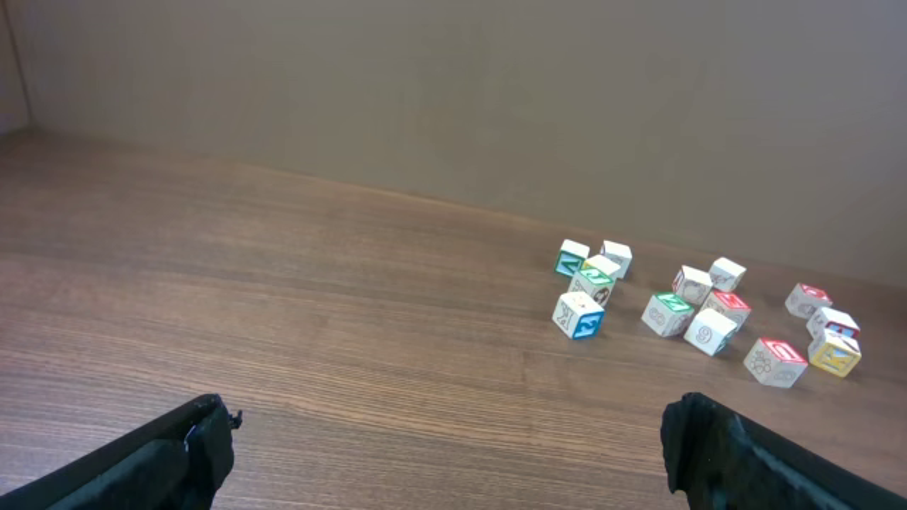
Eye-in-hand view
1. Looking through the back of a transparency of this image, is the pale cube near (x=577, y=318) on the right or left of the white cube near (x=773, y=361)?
Right
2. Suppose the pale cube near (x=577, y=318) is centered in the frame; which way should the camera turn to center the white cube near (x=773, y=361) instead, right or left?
Right
